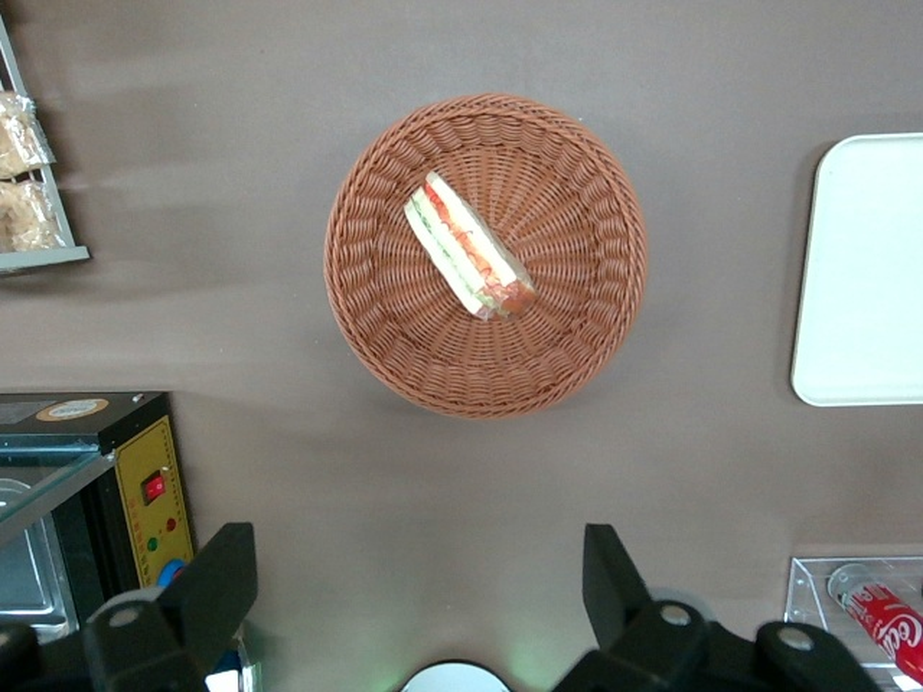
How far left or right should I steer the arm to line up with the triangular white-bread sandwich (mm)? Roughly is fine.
Right by 16mm.
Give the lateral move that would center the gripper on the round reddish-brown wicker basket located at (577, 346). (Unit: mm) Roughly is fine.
Right by 124mm.
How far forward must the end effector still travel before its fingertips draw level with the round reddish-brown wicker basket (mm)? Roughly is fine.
~389mm.
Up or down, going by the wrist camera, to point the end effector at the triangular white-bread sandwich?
Up.
